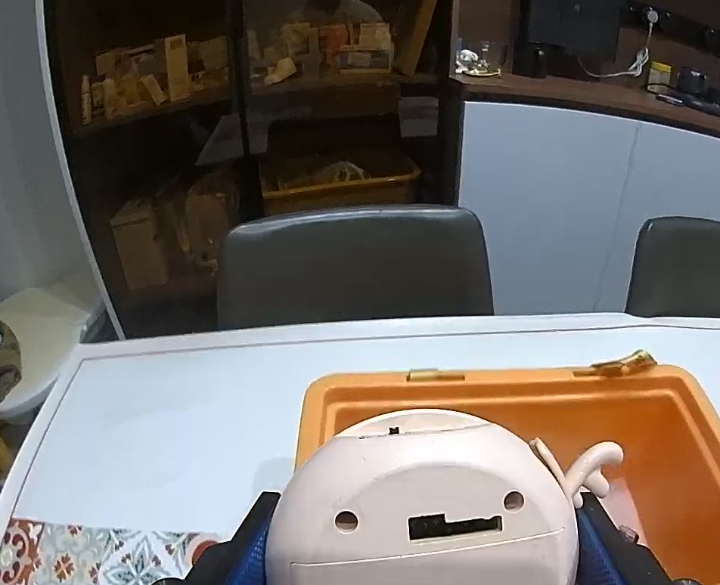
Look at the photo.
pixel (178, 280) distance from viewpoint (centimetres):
118.0
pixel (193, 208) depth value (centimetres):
109.5
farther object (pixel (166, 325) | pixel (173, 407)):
pixel (166, 325)
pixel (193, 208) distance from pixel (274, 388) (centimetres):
73.2
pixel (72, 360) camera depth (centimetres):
59.4
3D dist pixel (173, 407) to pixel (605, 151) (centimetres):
92.2
